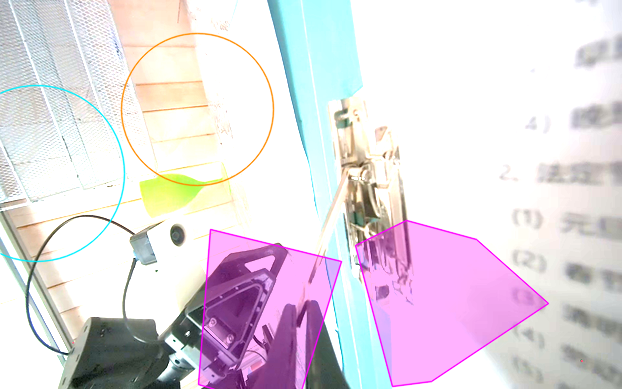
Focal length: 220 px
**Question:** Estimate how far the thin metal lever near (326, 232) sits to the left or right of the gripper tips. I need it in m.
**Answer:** Roughly 0.014 m right for the thin metal lever near (326, 232).

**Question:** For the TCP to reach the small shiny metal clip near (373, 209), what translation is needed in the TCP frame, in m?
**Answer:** Estimate: 0.033 m right, 0.041 m up and 0.015 m forward.

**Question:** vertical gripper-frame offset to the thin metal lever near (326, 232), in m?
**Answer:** Go 0.030 m up.

